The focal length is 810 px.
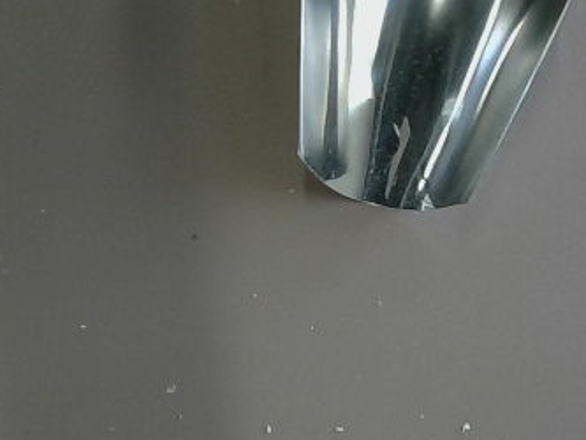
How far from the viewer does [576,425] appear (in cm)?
32.8

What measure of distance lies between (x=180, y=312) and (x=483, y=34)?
161 millimetres

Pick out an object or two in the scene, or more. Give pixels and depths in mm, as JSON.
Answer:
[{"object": "metal scoop", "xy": [435, 16], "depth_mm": 296}]

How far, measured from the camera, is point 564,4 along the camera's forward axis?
285 millimetres

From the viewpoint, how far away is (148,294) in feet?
1.099

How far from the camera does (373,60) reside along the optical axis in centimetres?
30.1

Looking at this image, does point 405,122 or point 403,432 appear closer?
point 405,122

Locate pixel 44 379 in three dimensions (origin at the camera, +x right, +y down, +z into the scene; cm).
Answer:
(-9.9, 6.4, 34.1)

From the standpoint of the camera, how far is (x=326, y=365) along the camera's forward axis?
333 millimetres

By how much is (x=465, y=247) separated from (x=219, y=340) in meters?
0.107

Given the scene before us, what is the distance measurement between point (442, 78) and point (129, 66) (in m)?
0.123

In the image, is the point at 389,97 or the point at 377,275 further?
the point at 377,275

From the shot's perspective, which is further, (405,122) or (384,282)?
(384,282)

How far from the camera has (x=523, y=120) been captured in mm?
319

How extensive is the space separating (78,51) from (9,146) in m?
0.046

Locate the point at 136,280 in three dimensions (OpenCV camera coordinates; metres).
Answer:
(-0.062, 0.024, 0.335)

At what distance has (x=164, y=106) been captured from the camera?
328mm

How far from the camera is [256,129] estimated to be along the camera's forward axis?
12.85 inches
